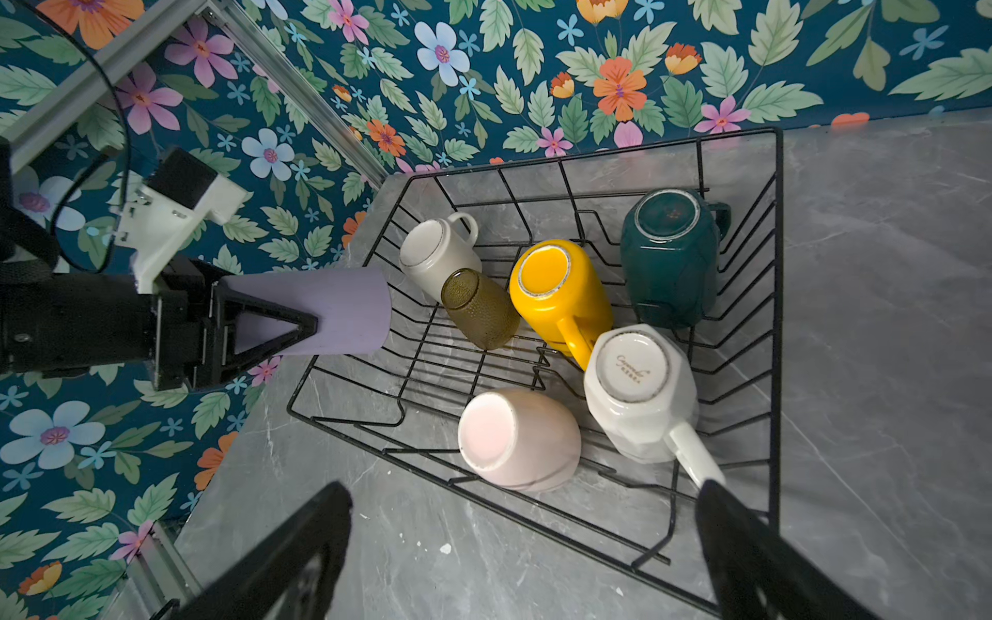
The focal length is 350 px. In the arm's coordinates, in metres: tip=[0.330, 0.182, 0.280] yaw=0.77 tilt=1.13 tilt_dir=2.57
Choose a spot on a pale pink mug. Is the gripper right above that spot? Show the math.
Pale pink mug: at (518, 429)
Spot straight below the gripper: (651, 545)
Error right in the image ≈ -0.062 m
Error up in the image ≈ 0.061 m
Image right, in the arm's axes = (cos(yaw), sin(yaw)) = (cos(0.77), sin(0.77)) = (0.718, 0.696)
Image up, in the arm's axes = (-sin(yaw), cos(yaw)) = (-0.696, 0.718)
Move = error right * image right + error up * image up = -0.062 * (0.718, 0.696) + 0.061 * (-0.696, 0.718) = (-0.087, 0.001) m
New position = tip + move = (0.330, 0.182) + (-0.087, 0.001) = (0.243, 0.183) m
Distance to move = sqrt((-0.087)^2 + 0.001^2) = 0.087 m
Lined up (within 0.02 m)? 0.087 >= 0.02, so no
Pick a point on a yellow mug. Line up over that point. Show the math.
Yellow mug: at (556, 287)
Spot straight below the gripper: (651, 545)
Error right in the image ≈ -0.023 m
Error up in the image ≈ 0.166 m
Image right, in the arm's axes = (cos(yaw), sin(yaw)) = (cos(0.77), sin(0.77)) = (0.718, 0.696)
Image up, in the arm's axes = (-sin(yaw), cos(yaw)) = (-0.696, 0.718)
Move = error right * image right + error up * image up = -0.023 * (0.718, 0.696) + 0.166 * (-0.696, 0.718) = (-0.132, 0.103) m
New position = tip + move = (0.330, 0.182) + (-0.132, 0.103) = (0.198, 0.285) m
Distance to move = sqrt((-0.132)^2 + 0.103^2) = 0.167 m
Lined up before moving (within 0.02 m)? 0.167 >= 0.02, so no
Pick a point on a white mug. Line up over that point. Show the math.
White mug: at (435, 252)
Spot straight below the gripper: (651, 545)
Error right in the image ≈ -0.178 m
Error up in the image ≈ 0.277 m
Image right, in the arm's axes = (cos(yaw), sin(yaw)) = (cos(0.77), sin(0.77)) = (0.718, 0.696)
Image up, in the arm's axes = (-sin(yaw), cos(yaw)) = (-0.696, 0.718)
Move = error right * image right + error up * image up = -0.178 * (0.718, 0.696) + 0.277 * (-0.696, 0.718) = (-0.321, 0.075) m
New position = tip + move = (0.330, 0.182) + (-0.321, 0.075) = (0.009, 0.257) m
Distance to move = sqrt((-0.321)^2 + 0.075^2) = 0.330 m
Lined up before moving (within 0.02 m)? 0.330 >= 0.02, so no
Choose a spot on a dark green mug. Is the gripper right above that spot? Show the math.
Dark green mug: at (677, 227)
Spot straight below the gripper: (651, 545)
Error right in the image ≈ 0.074 m
Error up in the image ≈ 0.177 m
Image right, in the arm's axes = (cos(yaw), sin(yaw)) = (cos(0.77), sin(0.77)) = (0.718, 0.696)
Image up, in the arm's axes = (-sin(yaw), cos(yaw)) = (-0.696, 0.718)
Move = error right * image right + error up * image up = 0.074 * (0.718, 0.696) + 0.177 * (-0.696, 0.718) = (-0.070, 0.179) m
New position = tip + move = (0.330, 0.182) + (-0.070, 0.179) = (0.260, 0.361) m
Distance to move = sqrt((-0.070)^2 + 0.179^2) = 0.192 m
Lined up (within 0.02 m)? 0.192 >= 0.02, so no
